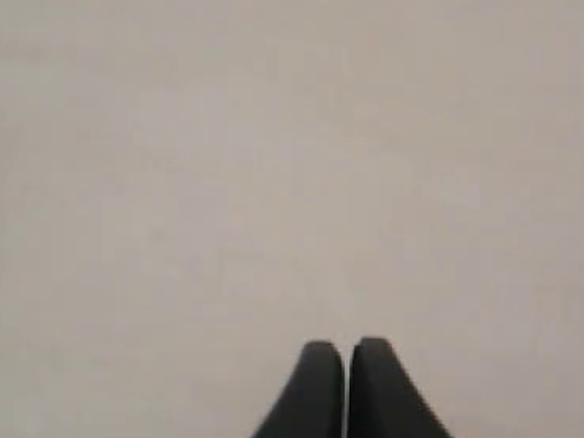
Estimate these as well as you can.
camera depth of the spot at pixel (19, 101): 30.2 cm.
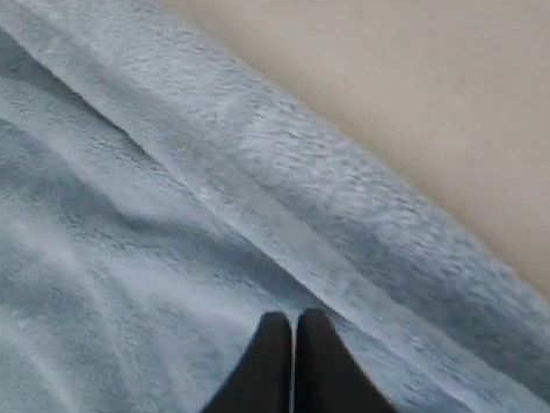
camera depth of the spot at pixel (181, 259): 23.9 cm.
